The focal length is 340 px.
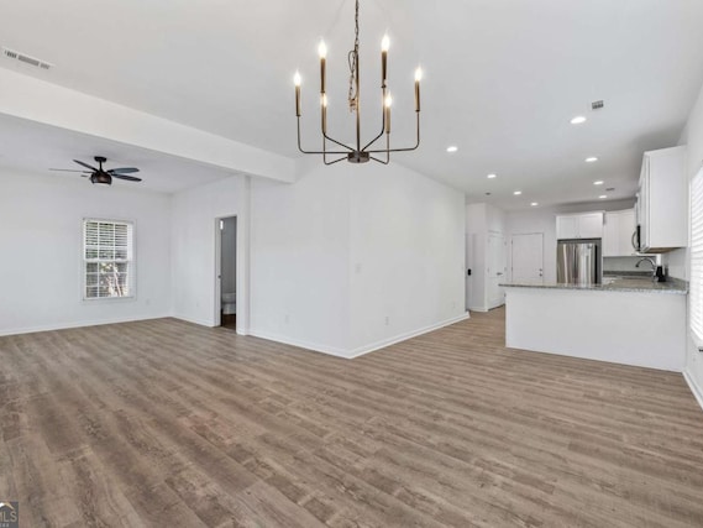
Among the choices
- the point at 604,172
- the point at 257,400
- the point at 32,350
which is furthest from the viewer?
the point at 604,172

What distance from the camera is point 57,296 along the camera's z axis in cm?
615

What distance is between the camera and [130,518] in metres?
1.65

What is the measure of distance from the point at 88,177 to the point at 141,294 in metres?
2.61

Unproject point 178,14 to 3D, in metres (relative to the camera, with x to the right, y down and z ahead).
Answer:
(-1.10, -1.58, 2.07)

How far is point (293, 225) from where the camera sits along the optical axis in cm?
514

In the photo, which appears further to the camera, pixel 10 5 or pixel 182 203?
pixel 182 203

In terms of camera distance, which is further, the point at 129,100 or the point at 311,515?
the point at 129,100

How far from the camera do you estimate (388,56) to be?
8.44 ft

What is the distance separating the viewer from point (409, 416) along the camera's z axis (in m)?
2.84

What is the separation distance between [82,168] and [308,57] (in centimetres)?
525

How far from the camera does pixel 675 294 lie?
13.4 feet

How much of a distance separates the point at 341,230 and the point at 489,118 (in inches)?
84.5

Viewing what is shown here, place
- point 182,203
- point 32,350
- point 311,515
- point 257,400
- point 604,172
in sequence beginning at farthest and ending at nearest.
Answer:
point 182,203
point 604,172
point 32,350
point 257,400
point 311,515

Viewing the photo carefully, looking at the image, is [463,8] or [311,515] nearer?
[311,515]

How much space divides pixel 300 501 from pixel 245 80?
123 inches

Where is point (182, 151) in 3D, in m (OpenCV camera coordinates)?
(-1.96, -1.30, 3.79)

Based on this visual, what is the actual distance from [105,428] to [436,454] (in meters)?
2.50

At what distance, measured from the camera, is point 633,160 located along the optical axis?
533cm

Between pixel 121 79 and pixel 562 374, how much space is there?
210 inches

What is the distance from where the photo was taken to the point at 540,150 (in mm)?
4798

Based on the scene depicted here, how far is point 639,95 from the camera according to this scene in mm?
3305

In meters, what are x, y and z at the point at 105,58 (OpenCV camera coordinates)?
(-1.91, -1.59, 2.52)
